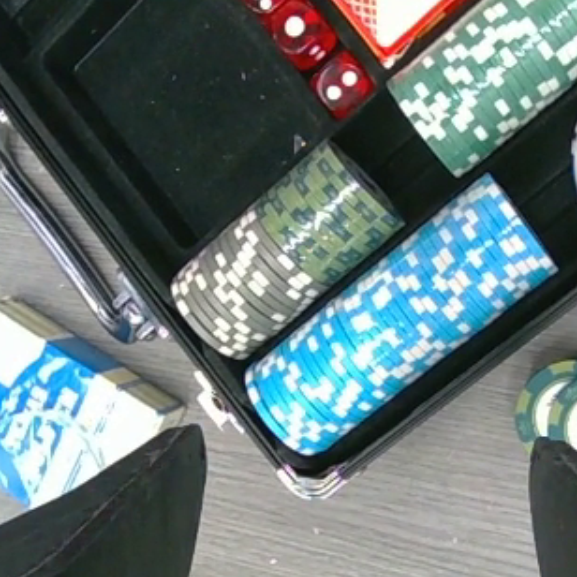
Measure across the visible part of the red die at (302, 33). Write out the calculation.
Real size ~ 2.2 cm
Endpoints: (280, 7), (323, 59)
Apparent size = sqrt((323 - 280)**2 + (59 - 7)**2) = 67 px
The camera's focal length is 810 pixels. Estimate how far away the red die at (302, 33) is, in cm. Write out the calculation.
Depth = focal length * real size / apparent size = 810 * 2.2 / 67 = 26.6 cm
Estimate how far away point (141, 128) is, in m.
0.320
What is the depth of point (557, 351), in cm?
29.8
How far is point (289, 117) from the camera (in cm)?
30.4
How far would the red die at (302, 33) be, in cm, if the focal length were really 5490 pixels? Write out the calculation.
Depth = focal length * real size / apparent size = 5490 * 2.2 / 67 = 180.3 cm
